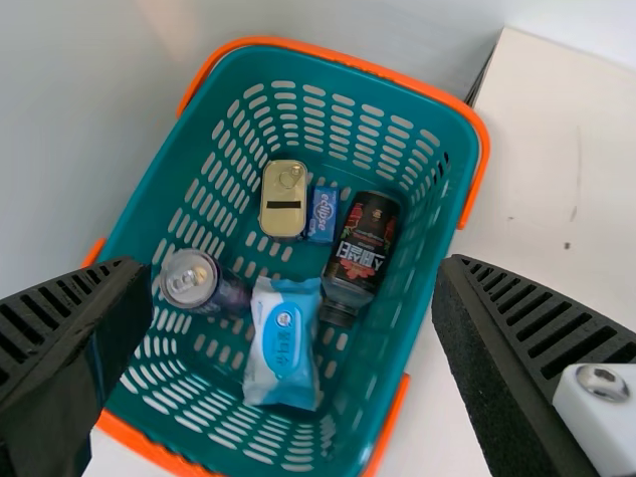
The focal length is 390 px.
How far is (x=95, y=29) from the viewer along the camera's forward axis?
0.344m

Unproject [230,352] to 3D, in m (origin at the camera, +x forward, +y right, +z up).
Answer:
(0.486, -0.108, -0.141)

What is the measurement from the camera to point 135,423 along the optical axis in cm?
30.4

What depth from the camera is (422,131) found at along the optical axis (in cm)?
40.4

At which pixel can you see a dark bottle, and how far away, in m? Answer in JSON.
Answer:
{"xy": [365, 248], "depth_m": 0.446}

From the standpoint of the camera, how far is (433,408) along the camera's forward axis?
342mm

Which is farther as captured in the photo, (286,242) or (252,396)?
(286,242)

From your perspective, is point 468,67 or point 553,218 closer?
point 553,218

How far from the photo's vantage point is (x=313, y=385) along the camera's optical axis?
429 millimetres

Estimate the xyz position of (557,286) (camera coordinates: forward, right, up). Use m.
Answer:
(0.364, 0.224, -0.045)

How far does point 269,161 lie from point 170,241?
190 millimetres

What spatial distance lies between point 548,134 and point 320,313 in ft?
1.021

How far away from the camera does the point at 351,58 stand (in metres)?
0.383

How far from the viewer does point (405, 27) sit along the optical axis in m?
0.482

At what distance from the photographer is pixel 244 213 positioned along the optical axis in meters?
0.507

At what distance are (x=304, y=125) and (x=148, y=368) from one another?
0.323 meters

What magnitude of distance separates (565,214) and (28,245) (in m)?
0.526
